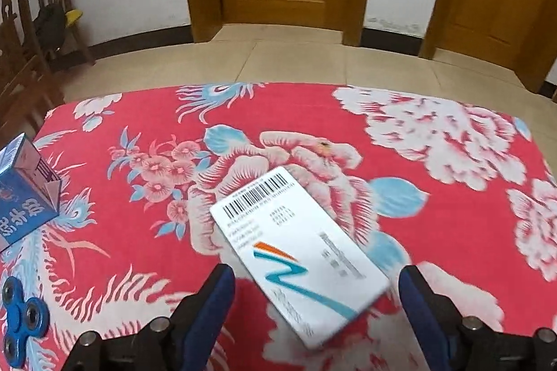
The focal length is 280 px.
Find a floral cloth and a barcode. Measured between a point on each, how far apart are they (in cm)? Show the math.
Floral cloth: at (449, 187), depth ≈ 18.1 cm
Barcode: at (269, 185), depth ≈ 14.8 cm
Gap across the image ≈ 11.9 cm
Depth gap = 18.1 - 14.8 = 3.3 cm
Straight-line distance = sqrt(gap across the image^2 + depth gap^2) = sqrt(11.9^2 + 3.3^2) = 12.3 cm
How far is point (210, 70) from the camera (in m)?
1.203
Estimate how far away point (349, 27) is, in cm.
131.0
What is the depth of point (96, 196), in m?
0.157
